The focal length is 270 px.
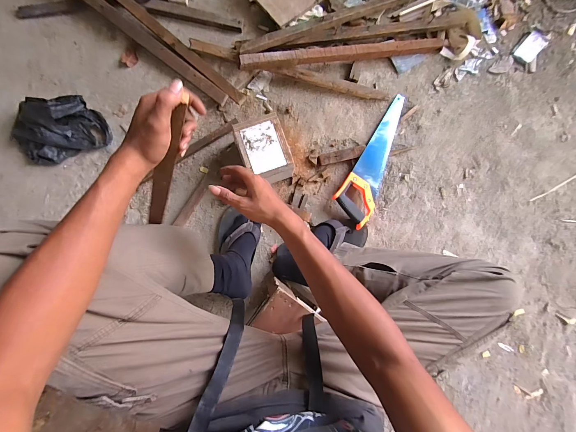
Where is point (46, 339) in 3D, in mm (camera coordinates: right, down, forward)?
(-230, 118, 255)

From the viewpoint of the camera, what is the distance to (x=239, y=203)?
442 mm

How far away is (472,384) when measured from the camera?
0.796m

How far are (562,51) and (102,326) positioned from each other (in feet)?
4.753

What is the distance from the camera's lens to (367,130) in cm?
82.2

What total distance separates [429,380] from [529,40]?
1154 mm

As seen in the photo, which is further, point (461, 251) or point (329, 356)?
point (461, 251)

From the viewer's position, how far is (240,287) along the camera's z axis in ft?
2.015

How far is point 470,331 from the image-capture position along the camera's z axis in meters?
0.455

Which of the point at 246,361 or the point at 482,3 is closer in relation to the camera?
the point at 246,361

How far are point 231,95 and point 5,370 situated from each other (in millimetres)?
702

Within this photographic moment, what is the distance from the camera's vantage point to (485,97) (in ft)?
2.842

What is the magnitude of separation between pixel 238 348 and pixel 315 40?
83.4 centimetres

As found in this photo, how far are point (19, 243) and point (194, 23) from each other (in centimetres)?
72.6

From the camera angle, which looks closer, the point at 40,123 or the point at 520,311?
the point at 40,123

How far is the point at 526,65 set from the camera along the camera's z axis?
34.73 inches

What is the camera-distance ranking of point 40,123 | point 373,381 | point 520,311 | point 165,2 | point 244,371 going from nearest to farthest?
point 373,381
point 244,371
point 40,123
point 165,2
point 520,311

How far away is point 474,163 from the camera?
85.8cm

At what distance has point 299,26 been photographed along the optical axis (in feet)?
2.480

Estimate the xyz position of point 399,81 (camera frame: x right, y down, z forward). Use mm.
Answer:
(352, -423, 845)

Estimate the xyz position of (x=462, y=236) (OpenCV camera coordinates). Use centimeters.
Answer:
(54.3, 6.5, 83.4)

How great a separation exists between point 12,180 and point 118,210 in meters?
0.614

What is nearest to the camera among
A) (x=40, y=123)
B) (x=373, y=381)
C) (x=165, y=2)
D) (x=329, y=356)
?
(x=373, y=381)
